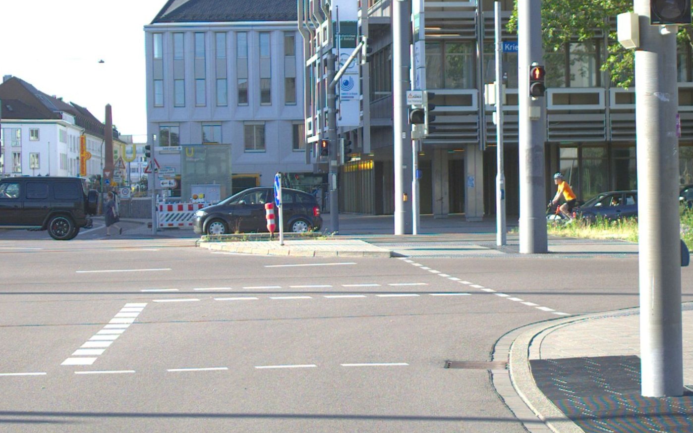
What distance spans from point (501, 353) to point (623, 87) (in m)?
53.1

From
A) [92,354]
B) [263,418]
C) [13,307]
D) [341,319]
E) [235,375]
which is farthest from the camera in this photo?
[13,307]

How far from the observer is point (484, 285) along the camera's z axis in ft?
75.9

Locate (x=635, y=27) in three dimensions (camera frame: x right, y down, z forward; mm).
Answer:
(11286, -7296, 66339)

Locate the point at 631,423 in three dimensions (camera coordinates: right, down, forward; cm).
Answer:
(174, 126, 1041)

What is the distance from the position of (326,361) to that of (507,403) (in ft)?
8.71

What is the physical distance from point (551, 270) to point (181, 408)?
1504 cm

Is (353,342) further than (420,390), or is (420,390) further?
(353,342)

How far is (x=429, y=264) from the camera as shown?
26.7m

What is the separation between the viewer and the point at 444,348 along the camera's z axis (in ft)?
48.8

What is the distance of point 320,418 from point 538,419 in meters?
1.37

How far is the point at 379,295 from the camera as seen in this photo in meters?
21.2

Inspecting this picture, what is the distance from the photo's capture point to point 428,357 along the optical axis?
14.2 metres

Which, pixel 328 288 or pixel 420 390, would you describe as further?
pixel 328 288

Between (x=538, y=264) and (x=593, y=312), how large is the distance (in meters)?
7.48

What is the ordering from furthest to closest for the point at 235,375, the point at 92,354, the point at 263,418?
the point at 92,354, the point at 235,375, the point at 263,418

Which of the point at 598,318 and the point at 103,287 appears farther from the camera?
the point at 103,287

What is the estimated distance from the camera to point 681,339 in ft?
49.7

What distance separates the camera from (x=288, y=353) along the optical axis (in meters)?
14.4

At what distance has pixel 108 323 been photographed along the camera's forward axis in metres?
17.8

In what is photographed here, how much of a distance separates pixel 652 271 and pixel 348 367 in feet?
42.0

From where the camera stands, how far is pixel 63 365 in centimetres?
1350

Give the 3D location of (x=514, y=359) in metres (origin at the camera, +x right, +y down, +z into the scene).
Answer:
(1.39, 1.18, 14.11)
